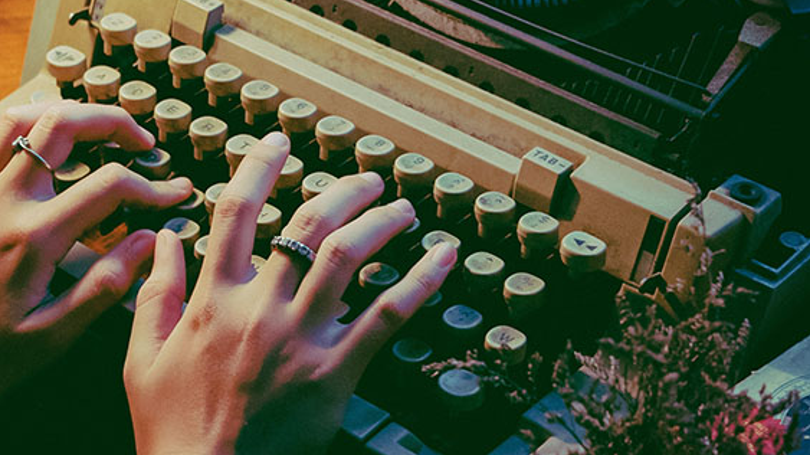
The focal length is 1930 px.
- the typewriter keyboard distance from viewpoint: 89.0 cm
